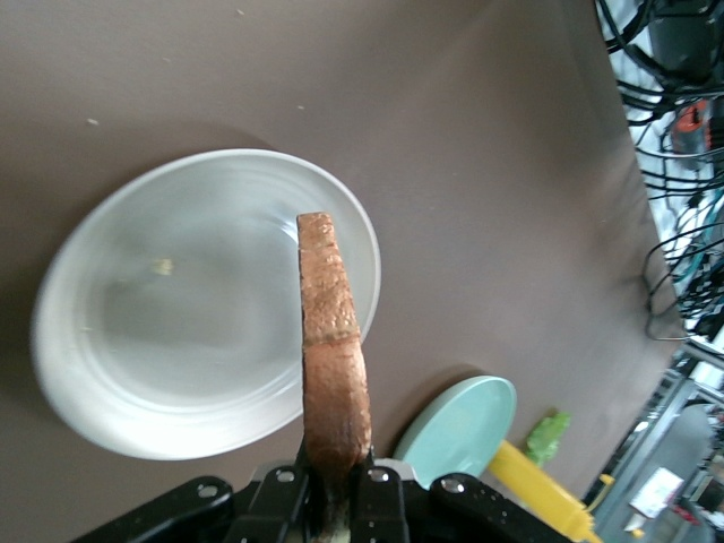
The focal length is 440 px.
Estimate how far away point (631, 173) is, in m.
0.545
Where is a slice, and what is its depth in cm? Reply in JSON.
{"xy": [330, 352], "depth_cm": 12.2}
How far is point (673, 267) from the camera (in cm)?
80.3
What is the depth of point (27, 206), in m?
0.194
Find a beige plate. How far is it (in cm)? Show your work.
Location: (137, 375)
Edge pixels: (87, 439), (319, 167)
Span in the image = √((319 - 87)² + (439 - 167)²) = 358 px
Real span ≈ 19.4 cm
Depth = focal length · real span / span in the image = 440 · 19.4 / 358 = 23.8 cm
